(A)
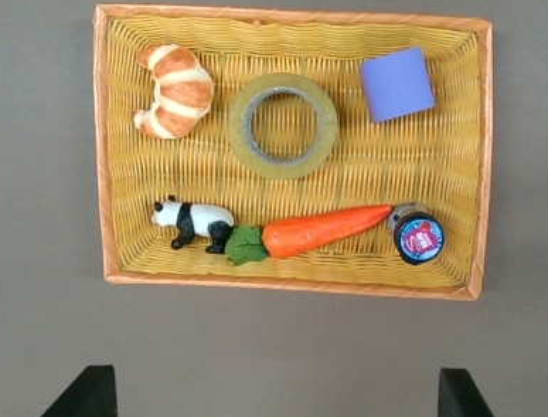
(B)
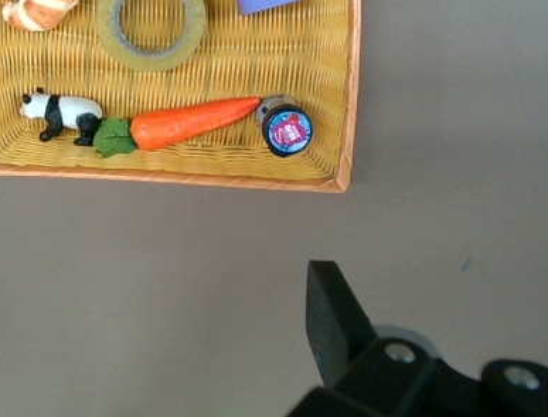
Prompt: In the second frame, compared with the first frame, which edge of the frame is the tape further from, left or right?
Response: right

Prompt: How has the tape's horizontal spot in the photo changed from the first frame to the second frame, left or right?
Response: left

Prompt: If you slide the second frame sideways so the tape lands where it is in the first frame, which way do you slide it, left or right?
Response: right

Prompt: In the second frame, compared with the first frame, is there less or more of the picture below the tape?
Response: more

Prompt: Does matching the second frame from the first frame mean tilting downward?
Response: yes

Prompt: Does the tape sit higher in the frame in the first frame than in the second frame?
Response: no

